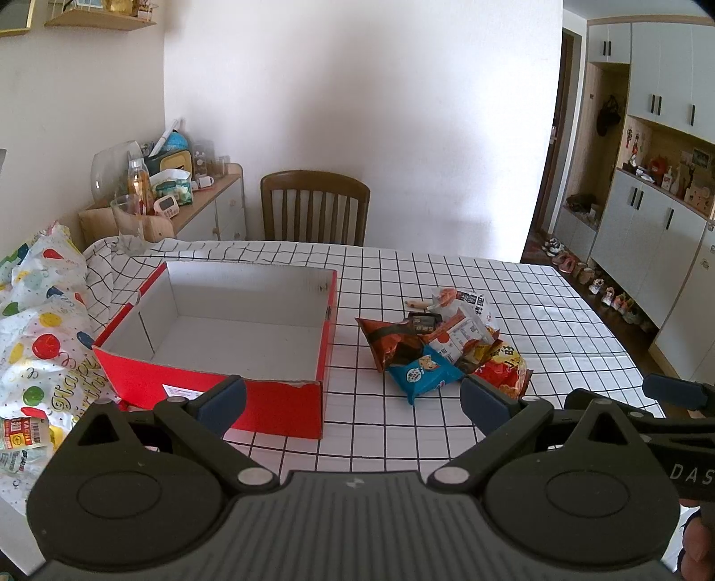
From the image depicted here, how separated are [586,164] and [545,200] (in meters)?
0.570

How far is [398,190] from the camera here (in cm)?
127.2

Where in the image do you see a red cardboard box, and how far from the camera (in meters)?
[286,409], 0.316 meters

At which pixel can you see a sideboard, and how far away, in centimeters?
[209,209], 93.8 centimeters

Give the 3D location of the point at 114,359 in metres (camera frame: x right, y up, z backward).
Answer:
(-0.259, -0.066, -0.289)

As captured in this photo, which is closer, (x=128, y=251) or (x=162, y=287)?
(x=162, y=287)

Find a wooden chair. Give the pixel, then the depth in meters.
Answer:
[315,207], 1.275 meters

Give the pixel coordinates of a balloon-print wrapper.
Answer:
(40, 322)

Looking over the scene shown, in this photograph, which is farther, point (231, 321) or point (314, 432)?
point (231, 321)

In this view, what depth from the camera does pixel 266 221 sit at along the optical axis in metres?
1.302

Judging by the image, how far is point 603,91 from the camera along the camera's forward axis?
189.2 cm

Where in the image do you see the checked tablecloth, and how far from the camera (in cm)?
(447, 429), 37.0 cm

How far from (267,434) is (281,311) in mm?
198

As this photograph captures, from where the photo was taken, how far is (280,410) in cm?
31.7

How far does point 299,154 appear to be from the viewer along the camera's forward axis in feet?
3.908

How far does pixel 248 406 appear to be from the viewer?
1.042 feet

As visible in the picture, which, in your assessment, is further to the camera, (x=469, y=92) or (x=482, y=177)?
(x=482, y=177)

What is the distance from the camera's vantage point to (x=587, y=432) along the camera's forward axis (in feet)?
0.202

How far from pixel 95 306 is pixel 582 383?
870 millimetres

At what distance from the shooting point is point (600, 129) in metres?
2.073

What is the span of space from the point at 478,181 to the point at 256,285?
1100 millimetres

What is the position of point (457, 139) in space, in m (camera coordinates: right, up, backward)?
(0.398, 0.611, -1.143)
